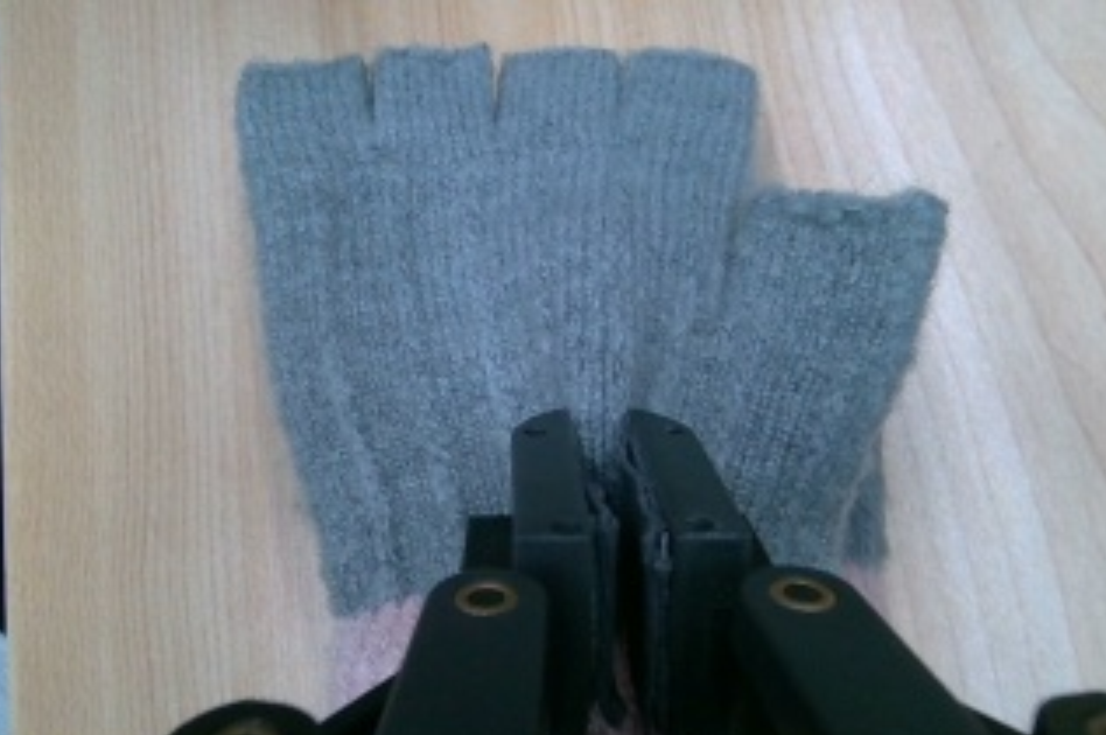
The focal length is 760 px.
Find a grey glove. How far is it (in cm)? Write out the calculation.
Position in the image: (491, 264)
Edge pixels: (276, 386), (925, 301)
Size in pixels = sqrt((925 - 276)^2 + (386 - 301)^2) = 655 px
Physical size ≈ 10.0 cm
Depth = focal length * physical size / size in pixels = 760 * 10.0 / 655 = 11.6 cm
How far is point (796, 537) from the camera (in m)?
0.10
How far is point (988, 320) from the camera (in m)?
0.15
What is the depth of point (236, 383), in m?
0.16
